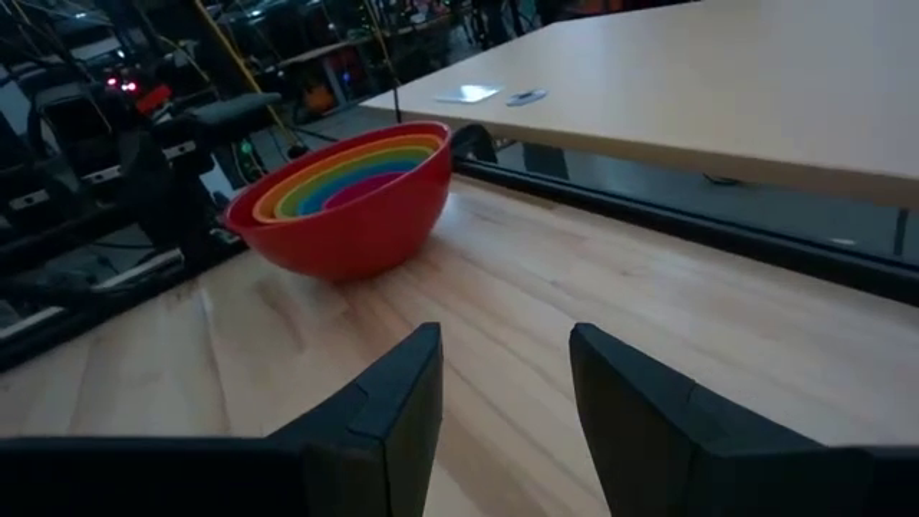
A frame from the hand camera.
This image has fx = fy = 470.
* **the red bowl near x=342, y=243 left/right of gripper:** left
* **fingertip advance needed to reach the red bowl near x=342, y=243 (centimeters):** 31.4
